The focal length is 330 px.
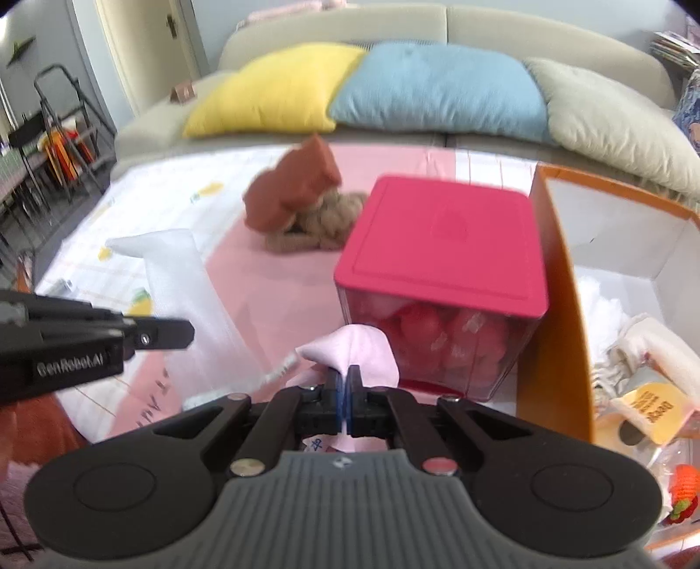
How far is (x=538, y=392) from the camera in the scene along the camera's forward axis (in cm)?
18.3

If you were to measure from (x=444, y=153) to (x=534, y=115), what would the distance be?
0.666ft

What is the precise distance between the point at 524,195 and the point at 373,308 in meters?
0.141

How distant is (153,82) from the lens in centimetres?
195.2

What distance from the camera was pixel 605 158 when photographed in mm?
411

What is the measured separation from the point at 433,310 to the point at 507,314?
44mm

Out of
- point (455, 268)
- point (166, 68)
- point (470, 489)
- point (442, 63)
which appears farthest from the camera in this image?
point (166, 68)

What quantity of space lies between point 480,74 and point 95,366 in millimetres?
695

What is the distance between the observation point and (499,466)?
52 mm

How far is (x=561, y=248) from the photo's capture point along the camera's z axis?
176mm

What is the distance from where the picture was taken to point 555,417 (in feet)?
0.481

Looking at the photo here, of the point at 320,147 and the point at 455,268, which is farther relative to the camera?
the point at 320,147

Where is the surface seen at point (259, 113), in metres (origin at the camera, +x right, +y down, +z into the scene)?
(-0.181, -0.382, 0.600)

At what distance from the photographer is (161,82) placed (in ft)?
6.685

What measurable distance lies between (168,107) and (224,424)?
1.168m

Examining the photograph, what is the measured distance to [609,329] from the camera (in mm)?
226

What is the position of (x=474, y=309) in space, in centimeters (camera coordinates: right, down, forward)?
(6.5, 0.7, 15.8)

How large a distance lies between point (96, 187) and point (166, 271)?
2.536 m

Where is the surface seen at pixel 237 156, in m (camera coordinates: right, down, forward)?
(-0.216, -0.275, 0.590)

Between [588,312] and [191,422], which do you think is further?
[588,312]

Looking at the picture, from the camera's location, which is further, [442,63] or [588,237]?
[442,63]

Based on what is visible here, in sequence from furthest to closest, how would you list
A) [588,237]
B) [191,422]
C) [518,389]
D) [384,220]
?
[588,237] → [518,389] → [384,220] → [191,422]

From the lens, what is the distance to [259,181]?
0.354 metres
